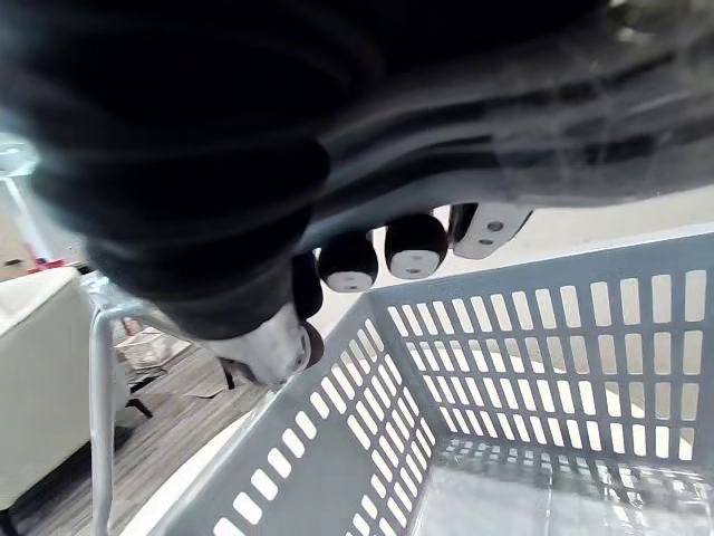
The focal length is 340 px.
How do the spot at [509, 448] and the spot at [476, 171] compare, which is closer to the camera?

The spot at [476, 171].

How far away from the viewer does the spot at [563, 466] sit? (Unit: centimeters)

25.5 cm.

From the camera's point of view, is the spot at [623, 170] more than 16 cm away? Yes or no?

No.

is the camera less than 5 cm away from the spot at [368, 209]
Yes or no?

No.

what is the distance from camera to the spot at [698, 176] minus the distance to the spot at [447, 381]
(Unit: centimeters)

-21.7 cm.

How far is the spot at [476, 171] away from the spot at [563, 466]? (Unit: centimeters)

27.3 cm.

